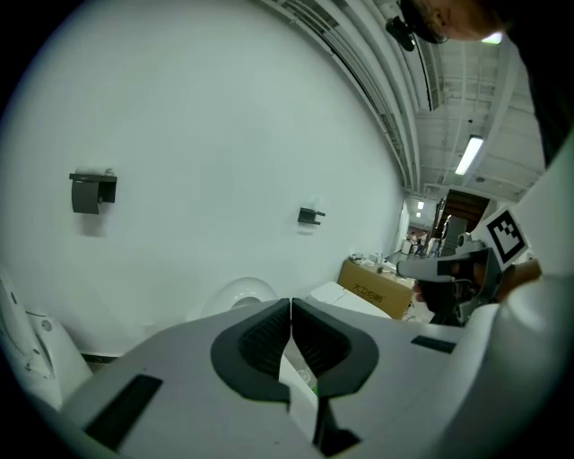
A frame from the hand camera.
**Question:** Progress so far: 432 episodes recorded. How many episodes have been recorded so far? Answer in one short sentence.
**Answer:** So far, 432 episodes have been recorded.

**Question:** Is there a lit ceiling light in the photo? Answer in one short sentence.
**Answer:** Yes, a ceiling light is lit on the right side.

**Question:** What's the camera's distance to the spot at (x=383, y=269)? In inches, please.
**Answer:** 56.1

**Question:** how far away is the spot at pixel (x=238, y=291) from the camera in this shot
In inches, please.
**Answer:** 16.9

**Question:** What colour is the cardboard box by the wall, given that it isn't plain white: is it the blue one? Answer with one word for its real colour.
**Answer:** Brown

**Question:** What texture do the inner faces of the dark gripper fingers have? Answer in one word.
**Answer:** Ridged

